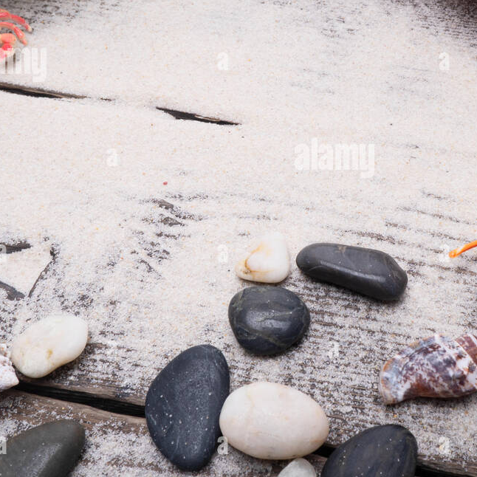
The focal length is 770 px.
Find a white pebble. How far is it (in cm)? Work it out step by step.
Pixel: (273, 421)
Endpoints: (221, 413), (327, 430)
Apparent span = √((327 − 221)² + (430 − 413)²) = 107 px
Real span ≈ 3.1 cm
Distance = focal length × real span / apparent span = 770 × 3.1 / 107 = 22.3 cm
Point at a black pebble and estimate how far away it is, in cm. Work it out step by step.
Pixel: (187, 407)
Endpoints: (176, 466), (200, 345)
Apparent span = √((200 − 176)² + (466 − 345)²) = 123 px
Real span ≈ 3.7 cm
Distance = focal length × real span / apparent span = 770 × 3.7 / 123 = 23.2 cm
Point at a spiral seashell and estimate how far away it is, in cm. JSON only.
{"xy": [441, 367], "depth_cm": 23.1}
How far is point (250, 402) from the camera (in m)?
0.224
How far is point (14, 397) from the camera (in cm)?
24.0
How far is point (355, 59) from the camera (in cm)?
34.2
